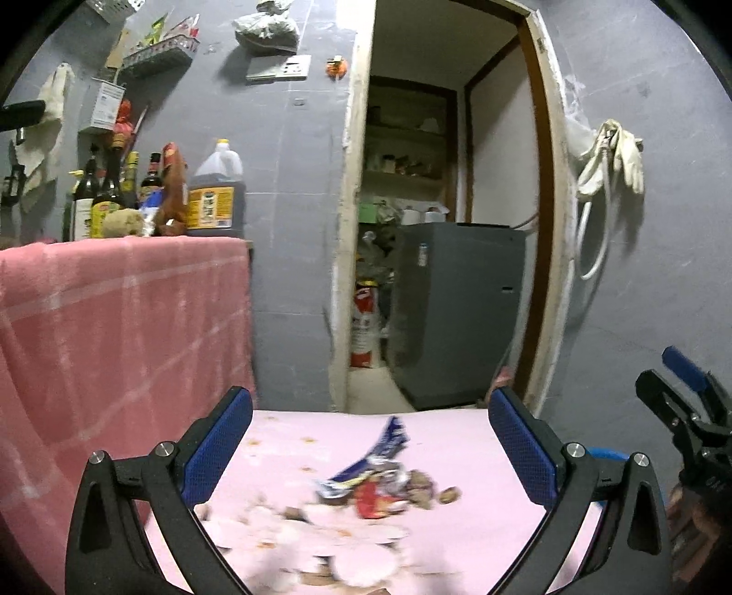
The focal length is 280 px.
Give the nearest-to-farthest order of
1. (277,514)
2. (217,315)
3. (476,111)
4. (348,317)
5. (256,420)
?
(277,514), (256,420), (217,315), (348,317), (476,111)

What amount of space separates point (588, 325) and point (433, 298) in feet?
2.055

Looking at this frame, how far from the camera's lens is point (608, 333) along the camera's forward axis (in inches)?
26.07

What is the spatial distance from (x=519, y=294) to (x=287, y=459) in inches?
49.21

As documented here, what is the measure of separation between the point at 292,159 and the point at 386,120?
1.580m

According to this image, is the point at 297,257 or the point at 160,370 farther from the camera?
the point at 297,257

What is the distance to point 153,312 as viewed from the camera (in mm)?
235

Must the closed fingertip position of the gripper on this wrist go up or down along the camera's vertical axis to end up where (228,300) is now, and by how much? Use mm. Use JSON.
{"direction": "up", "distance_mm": 49}

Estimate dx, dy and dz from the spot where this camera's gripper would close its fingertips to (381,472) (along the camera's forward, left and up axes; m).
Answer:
(0.112, -0.014, -0.127)

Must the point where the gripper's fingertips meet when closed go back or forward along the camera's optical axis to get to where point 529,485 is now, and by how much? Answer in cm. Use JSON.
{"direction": "back", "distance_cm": 6.8}

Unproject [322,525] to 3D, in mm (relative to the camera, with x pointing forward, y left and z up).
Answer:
(194, 40, -194)

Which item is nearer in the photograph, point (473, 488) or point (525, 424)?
point (525, 424)

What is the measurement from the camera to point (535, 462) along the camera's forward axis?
0.207 ft

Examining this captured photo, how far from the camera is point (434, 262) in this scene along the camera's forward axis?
1075mm

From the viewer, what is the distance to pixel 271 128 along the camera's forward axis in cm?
57.2

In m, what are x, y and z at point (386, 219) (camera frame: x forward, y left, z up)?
(1.787, -0.127, 0.588)

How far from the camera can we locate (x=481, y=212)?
1614 mm

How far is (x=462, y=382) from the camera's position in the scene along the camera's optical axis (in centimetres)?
123.4

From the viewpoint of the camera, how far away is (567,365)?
837 millimetres

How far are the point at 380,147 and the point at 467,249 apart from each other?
3.963 ft

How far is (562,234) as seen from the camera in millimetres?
747

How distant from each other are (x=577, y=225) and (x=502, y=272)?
0.454 m

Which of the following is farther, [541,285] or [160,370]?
[541,285]

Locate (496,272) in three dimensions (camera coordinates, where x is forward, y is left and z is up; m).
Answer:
(1.144, -0.571, 0.160)

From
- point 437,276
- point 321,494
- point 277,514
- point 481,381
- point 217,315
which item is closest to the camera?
point 277,514

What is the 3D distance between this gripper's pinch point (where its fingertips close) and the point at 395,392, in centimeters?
137.8

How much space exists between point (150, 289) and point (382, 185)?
188.1cm
